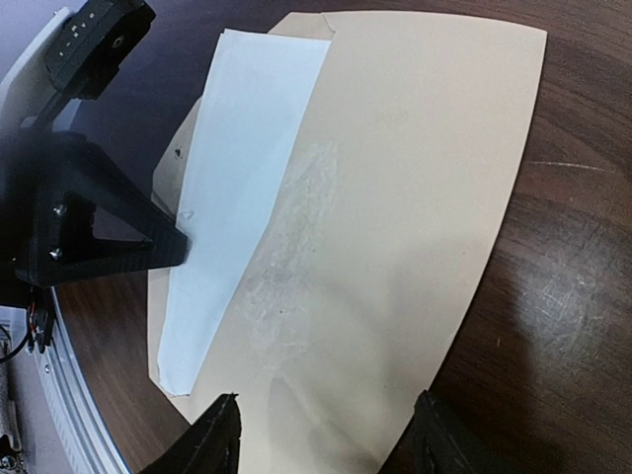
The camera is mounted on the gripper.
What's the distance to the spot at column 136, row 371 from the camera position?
~17.6 centimeters
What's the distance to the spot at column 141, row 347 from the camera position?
~17.7 centimeters
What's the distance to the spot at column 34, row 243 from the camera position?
~11.1 centimeters
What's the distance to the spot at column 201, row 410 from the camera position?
~14.1 centimeters
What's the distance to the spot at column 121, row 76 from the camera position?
~30.2 centimeters
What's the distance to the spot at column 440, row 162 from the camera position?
~10.6 centimeters
